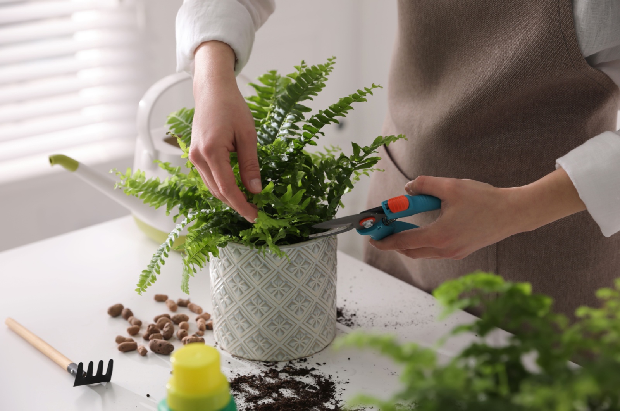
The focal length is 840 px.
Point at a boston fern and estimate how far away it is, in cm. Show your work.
Position in the image: (280, 174)
Opposite edges: (136, 289), (374, 87)
Apparent span = sqrt((374 - 136)^2 + (289 - 87)^2) = 312 px
Physical span: about 33.5 cm
Distance = focal length * physical span / apparent span = 840 * 33.5 / 312 = 90.2 cm
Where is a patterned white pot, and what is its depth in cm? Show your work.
Position in the image: (275, 300)
Opposite edges: (213, 318), (334, 283)
Apparent span = sqrt((334 - 213)^2 + (318 - 283)^2) = 126 px
Physical span: about 13.6 cm
Distance = focal length * physical span / apparent span = 840 * 13.6 / 126 = 90.7 cm
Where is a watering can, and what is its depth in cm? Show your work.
Position in the image: (142, 162)
Opposite edges: (126, 207), (178, 73)
Apparent span = sqrt((178 - 126)^2 + (207 - 73)^2) = 144 px
Physical span: about 19.8 cm
Distance = focal length * physical span / apparent span = 840 * 19.8 / 144 = 115.5 cm
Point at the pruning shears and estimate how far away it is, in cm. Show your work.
Position in the image: (381, 218)
Opposite edges: (308, 236), (441, 202)
Apparent span = sqrt((441 - 308)^2 + (236 - 202)^2) = 137 px
Physical span: about 14.6 cm
Distance = focal length * physical span / apparent span = 840 * 14.6 / 137 = 89.5 cm
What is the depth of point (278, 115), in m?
0.94
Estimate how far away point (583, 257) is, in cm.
104.8
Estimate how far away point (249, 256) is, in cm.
87.6
